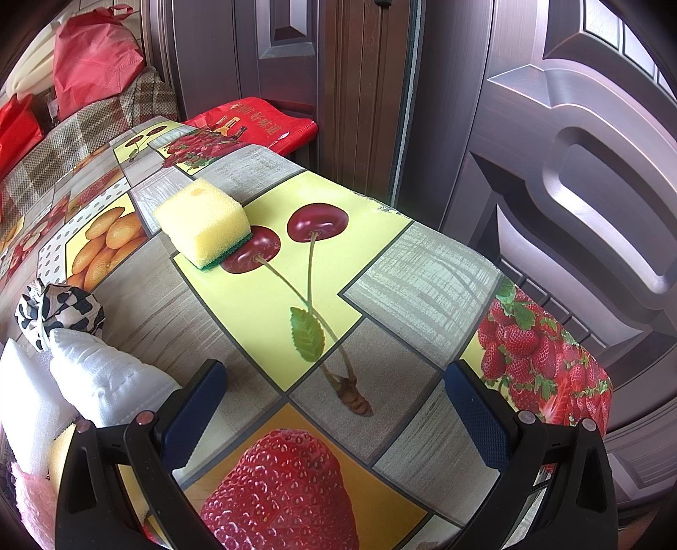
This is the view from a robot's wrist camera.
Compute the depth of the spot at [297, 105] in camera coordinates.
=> Approx. 48.7 cm
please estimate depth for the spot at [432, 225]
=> Approx. 45.4 cm
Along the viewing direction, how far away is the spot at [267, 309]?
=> Approx. 12.9 cm
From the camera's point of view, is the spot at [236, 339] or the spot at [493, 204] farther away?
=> The spot at [493, 204]
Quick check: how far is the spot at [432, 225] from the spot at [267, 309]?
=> Approx. 40.9 cm
